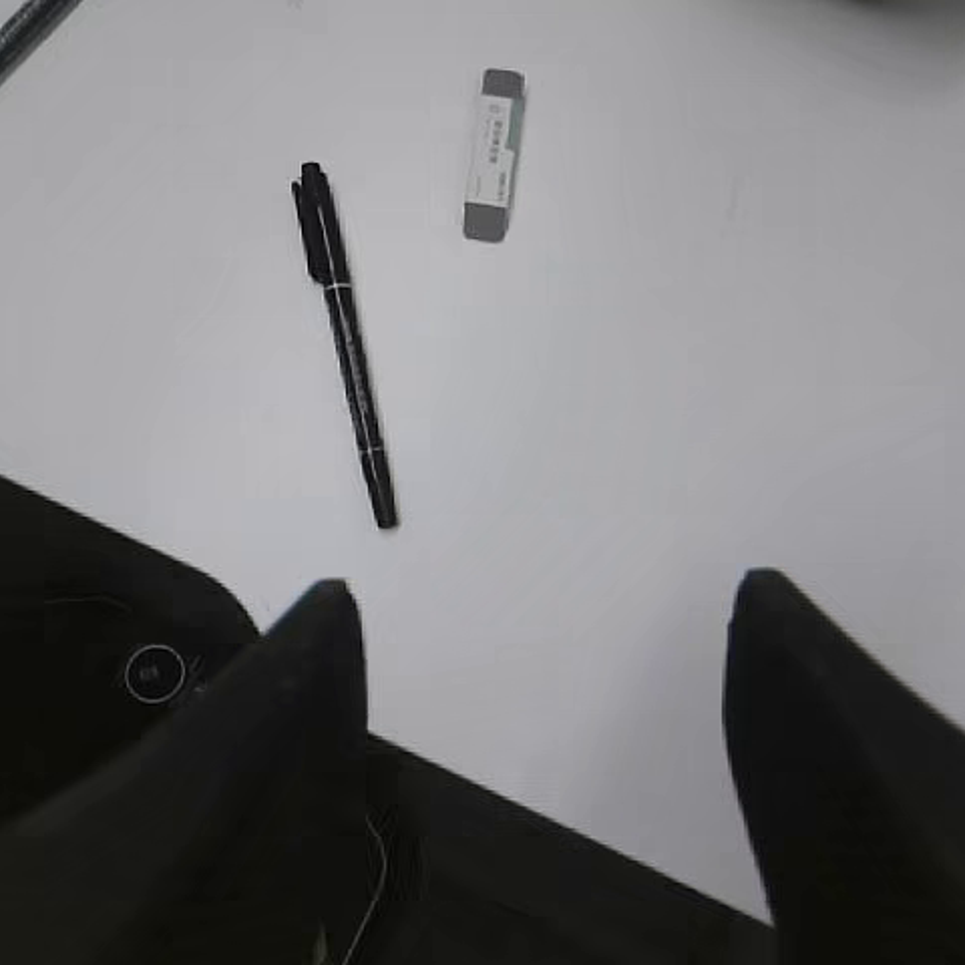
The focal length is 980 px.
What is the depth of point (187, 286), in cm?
35.9
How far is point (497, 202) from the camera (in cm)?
36.3
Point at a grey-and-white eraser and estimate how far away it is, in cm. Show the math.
Location: (499, 129)
Edge pixels: (484, 240), (507, 71)
Size in the image = √((507 - 484)² + (240 - 71)²) = 171 px
Real size ≈ 6.5 cm
Depth = focal length × real size / size in the image = 980 × 6.5 / 171 = 37.3 cm
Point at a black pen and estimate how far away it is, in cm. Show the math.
Location: (324, 242)
Edge pixels: (306, 166), (385, 527)
Size in the image = √((385 - 306)² + (527 - 166)²) = 370 px
Real size ≈ 13.5 cm
Depth = focal length × real size / size in the image = 980 × 13.5 / 370 = 35.8 cm
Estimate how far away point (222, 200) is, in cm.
36.6
